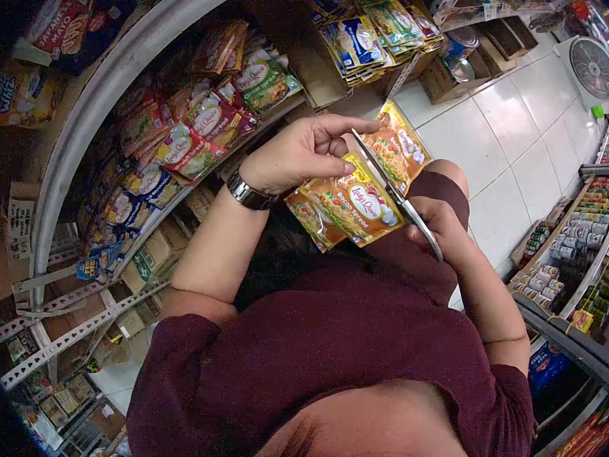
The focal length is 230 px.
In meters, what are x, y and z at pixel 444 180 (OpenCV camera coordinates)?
(0.280, -0.096, 0.400)

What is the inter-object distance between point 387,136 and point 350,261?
0.207 meters

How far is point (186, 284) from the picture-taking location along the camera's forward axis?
0.276 meters

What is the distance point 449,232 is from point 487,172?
3.003 ft

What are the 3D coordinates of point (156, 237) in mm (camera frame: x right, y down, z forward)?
(-431, 28, 580)

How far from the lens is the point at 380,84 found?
0.800 meters

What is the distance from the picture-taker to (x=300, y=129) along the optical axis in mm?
214

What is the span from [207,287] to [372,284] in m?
0.253

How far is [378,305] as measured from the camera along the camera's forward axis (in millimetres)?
357

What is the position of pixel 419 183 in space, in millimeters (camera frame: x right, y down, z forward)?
(229, -90, 419)

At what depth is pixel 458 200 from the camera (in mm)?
390

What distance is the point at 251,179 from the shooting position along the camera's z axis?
22.9cm

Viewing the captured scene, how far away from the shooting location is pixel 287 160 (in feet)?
0.694

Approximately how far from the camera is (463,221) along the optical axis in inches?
15.40

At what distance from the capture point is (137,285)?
1.914 ft
